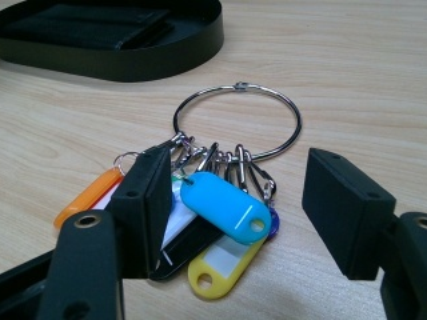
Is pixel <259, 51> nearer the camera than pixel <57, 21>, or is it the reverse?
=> pixel <259, 51>
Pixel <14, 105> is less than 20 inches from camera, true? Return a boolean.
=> true
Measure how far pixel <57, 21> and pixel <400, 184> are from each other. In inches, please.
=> 14.8
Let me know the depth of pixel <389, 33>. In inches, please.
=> 11.1
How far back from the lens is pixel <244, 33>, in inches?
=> 12.3
